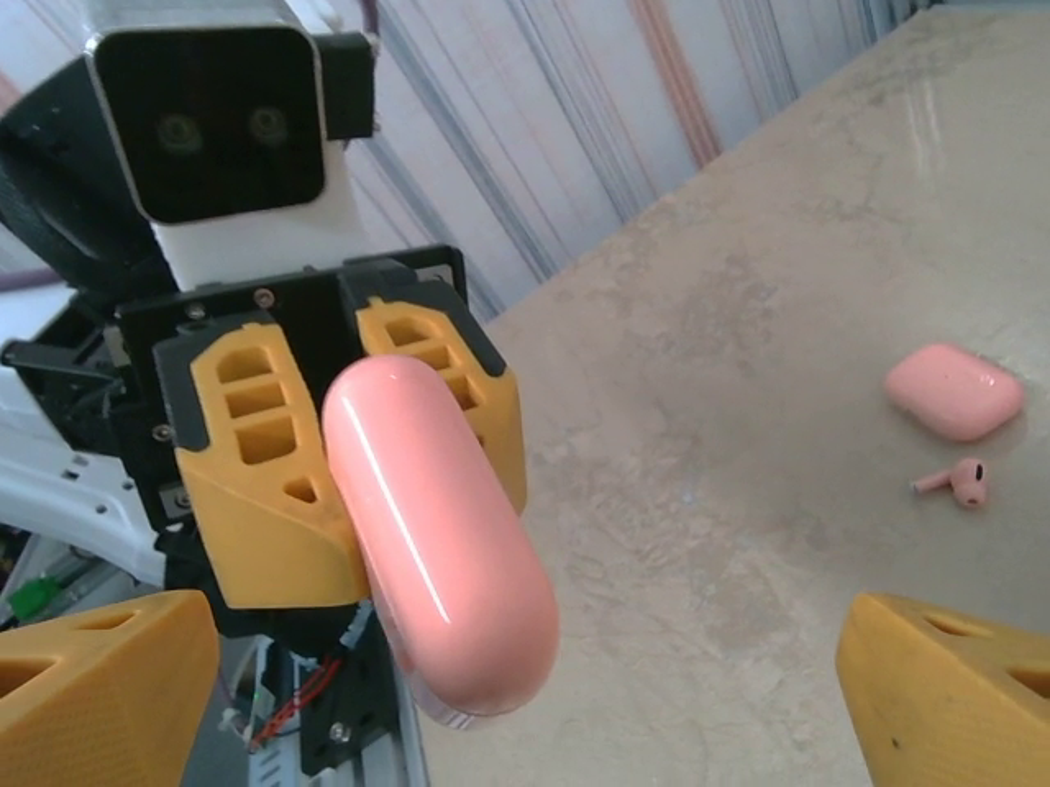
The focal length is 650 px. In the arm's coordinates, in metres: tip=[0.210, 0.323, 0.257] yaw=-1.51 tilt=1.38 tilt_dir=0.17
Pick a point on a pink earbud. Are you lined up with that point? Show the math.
Pink earbud: at (968, 479)
Where the gripper would land if lowered vertically: (525, 622)
Gap right in the image ≈ 0.115 m
Gap up in the image ≈ 0.159 m
Image right, in the arm's axes = (cos(yaw), sin(yaw)) = (cos(-1.51), sin(-1.51)) = (0.061, -0.998)
Image up, in the arm's axes = (-sin(yaw), cos(yaw)) = (0.998, 0.061)
Move = gap right × image right + gap up × image up = 0.115 × (0.061, -0.998) + 0.159 × (0.998, 0.061) = (0.166, -0.105) m
Goal = tip + move = (0.210, 0.323) + (0.166, -0.105) = (0.376, 0.218) m
Length of the move = √(0.166² + (-0.105)²) = 0.196 m
Lined up (within 0.02 m)? 0.196 ≥ 0.02, so no
